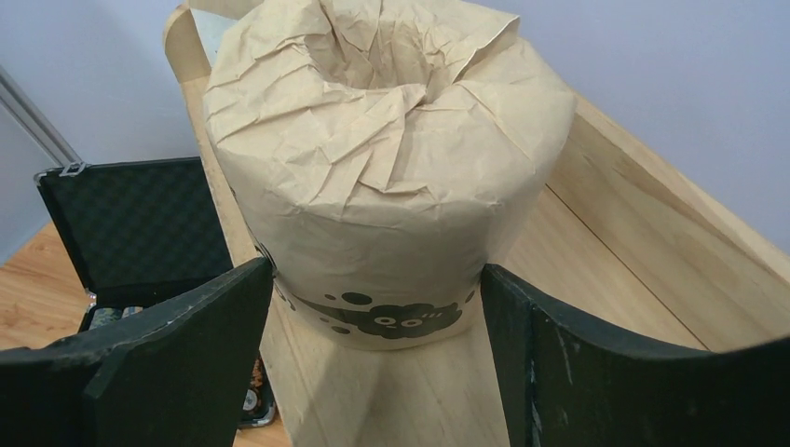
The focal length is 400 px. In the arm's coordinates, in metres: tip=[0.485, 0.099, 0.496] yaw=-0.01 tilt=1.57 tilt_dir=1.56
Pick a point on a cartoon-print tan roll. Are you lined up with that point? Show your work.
Cartoon-print tan roll: at (382, 157)
Where the gripper would land if it went straight down: (375, 269)
Offset right in the picture ≈ 0.003 m
Offset up in the picture ≈ -0.009 m, ignoring height (the point only appears above the landing spot because of the viewpoint)
Picture right, in the arm's axes = (cos(yaw), sin(yaw)) = (cos(-0.01), sin(-0.01)) = (1.000, -0.010)
Picture up, in the arm's axes = (-sin(yaw), cos(yaw)) = (0.010, 1.000)
Move = offset right × picture right + offset up × picture up = 0.003 × (1.000, -0.010) + (-0.009) × (0.010, 1.000) = (0.003, -0.009) m
New position = tip + move = (0.485, 0.099) + (0.003, -0.009) = (0.488, 0.090) m
Length of the move = √(0.003² + (-0.009)²) = 0.009 m
Lined up (within 0.02 m)? 0.009 < 0.02, so yes
